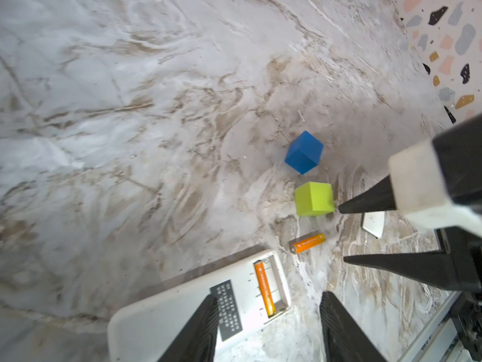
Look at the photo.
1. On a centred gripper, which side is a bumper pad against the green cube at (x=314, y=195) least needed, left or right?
left
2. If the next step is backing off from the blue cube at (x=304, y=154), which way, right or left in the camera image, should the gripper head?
left
